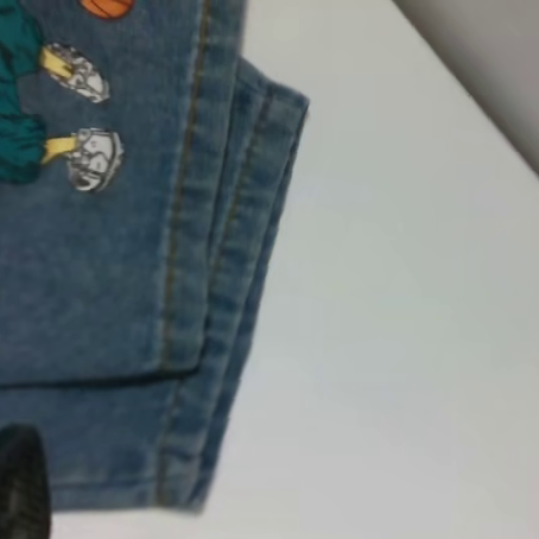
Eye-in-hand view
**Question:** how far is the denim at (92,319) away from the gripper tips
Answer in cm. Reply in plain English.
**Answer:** The denim at (92,319) sits 16.2 centimeters from the gripper's fingertips.

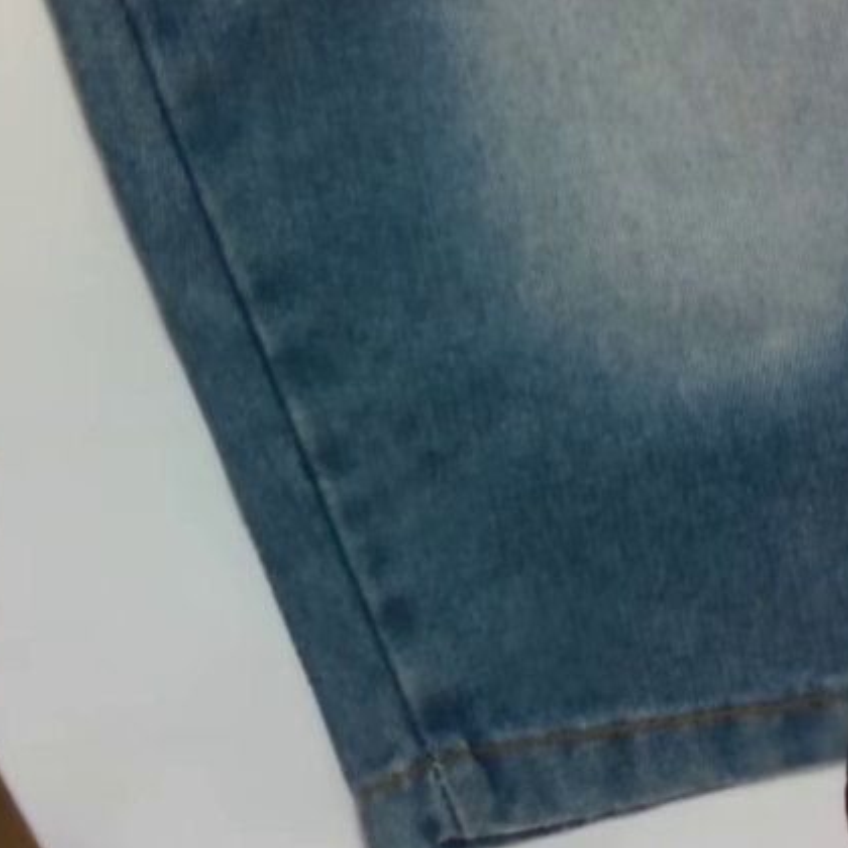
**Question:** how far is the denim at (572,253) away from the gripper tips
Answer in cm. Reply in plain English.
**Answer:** The denim at (572,253) sits 13.9 centimeters from the gripper's fingertips.

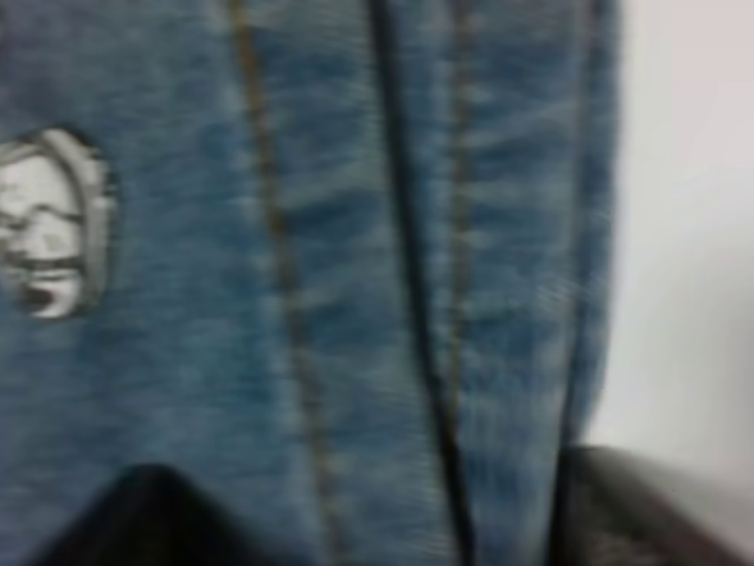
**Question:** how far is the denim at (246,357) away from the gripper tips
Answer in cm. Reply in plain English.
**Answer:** The denim at (246,357) sits 3.1 centimeters from the gripper's fingertips.

